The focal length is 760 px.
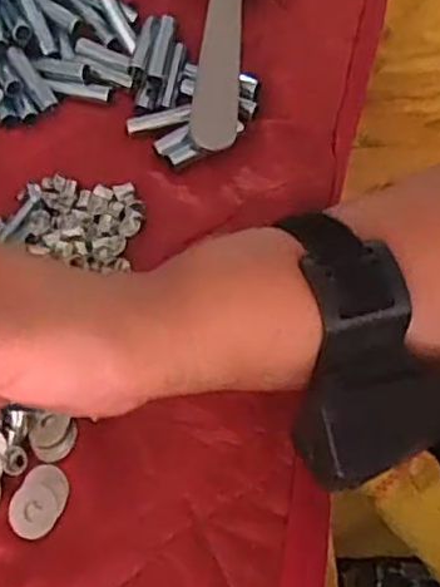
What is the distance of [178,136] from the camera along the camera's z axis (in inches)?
16.56

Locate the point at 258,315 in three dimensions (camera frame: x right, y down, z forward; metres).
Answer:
(0.014, 0.007, 0.283)

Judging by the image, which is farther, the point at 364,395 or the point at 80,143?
the point at 80,143

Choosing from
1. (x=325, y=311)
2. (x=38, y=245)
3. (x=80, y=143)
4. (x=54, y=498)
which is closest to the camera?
(x=325, y=311)

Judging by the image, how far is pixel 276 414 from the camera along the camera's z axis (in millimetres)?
353

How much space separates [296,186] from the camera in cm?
41.2

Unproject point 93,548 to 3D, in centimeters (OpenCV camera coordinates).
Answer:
(-5.2, 10.2, 32.2)

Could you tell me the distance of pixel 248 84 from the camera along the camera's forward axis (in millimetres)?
430

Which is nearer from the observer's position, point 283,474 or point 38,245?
point 283,474

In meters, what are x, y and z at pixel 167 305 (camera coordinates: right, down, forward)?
(-0.019, 0.004, 0.274)

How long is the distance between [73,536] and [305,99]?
0.27 meters

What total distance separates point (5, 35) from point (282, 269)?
258 millimetres

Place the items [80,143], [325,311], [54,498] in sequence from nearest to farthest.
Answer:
[325,311], [54,498], [80,143]

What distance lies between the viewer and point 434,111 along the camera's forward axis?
874 mm

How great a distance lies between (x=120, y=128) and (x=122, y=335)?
0.649ft

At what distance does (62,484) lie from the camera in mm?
336

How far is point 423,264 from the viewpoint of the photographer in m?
0.30

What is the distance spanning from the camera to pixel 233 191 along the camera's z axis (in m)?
0.40

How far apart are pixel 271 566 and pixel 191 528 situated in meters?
0.04

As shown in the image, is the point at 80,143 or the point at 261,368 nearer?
the point at 261,368

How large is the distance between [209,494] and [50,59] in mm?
271

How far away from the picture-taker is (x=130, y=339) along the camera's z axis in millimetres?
264

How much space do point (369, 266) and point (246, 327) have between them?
53mm
